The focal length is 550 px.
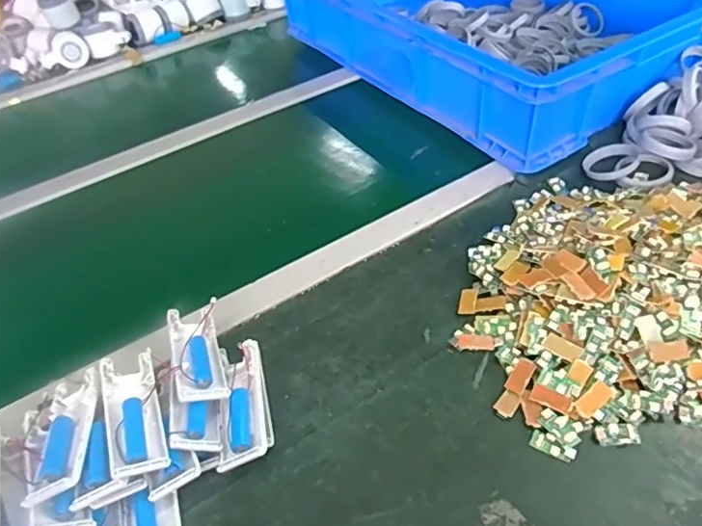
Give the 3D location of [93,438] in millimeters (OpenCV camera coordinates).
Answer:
(-189, 129, 399)

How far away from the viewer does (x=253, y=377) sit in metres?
0.454

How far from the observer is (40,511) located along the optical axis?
0.373 m

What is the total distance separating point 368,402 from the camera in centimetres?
46.2

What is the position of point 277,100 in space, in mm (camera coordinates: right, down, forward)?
(-111, -243, 824)

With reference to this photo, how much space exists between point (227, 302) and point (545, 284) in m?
0.300

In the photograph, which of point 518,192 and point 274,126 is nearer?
point 518,192

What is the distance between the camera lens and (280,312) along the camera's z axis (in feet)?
1.773

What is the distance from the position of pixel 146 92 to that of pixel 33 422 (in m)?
0.780

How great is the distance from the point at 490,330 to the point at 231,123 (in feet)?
1.641

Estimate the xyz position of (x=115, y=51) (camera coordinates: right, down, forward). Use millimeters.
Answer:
(-424, -381, 983)

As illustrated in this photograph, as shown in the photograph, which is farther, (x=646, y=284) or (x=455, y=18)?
(x=455, y=18)

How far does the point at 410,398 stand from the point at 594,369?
14.8cm

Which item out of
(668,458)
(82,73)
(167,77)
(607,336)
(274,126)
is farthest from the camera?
(167,77)

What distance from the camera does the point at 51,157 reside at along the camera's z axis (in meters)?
1.066

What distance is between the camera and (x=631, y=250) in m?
0.502

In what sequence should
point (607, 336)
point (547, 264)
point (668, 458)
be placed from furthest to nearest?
1. point (547, 264)
2. point (607, 336)
3. point (668, 458)

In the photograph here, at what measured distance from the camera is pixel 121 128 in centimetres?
107.8

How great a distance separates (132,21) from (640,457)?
1.035 m

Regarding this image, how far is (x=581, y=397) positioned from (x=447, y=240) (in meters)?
0.215

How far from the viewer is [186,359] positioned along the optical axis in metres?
0.442

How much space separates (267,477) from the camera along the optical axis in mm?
423

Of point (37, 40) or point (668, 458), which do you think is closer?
point (668, 458)
